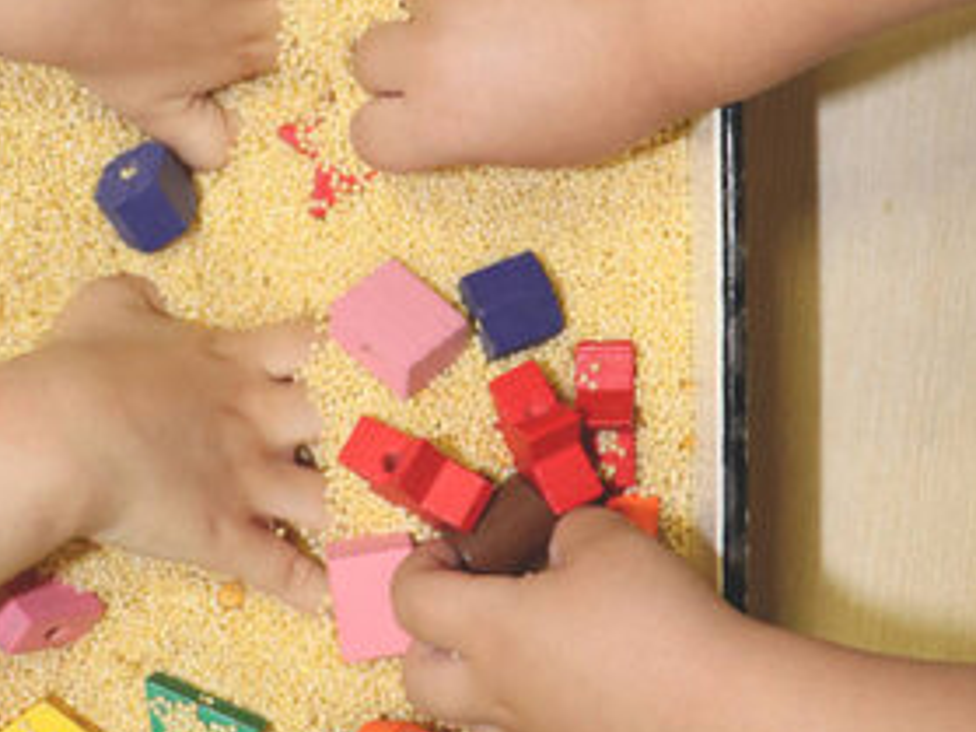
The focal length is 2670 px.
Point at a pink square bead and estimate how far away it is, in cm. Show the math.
Location: (400, 327)
Edges: (341, 295), (453, 358)
Apparent span = √((453 - 341)² + (358 - 295)²) = 129 px
Real span ≈ 3.6 cm
Distance from the camera = focal length × real span / apparent span = 2670 × 3.6 / 129 = 74.5 cm
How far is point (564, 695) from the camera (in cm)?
72.8
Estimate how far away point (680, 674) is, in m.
0.714
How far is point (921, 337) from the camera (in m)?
0.802
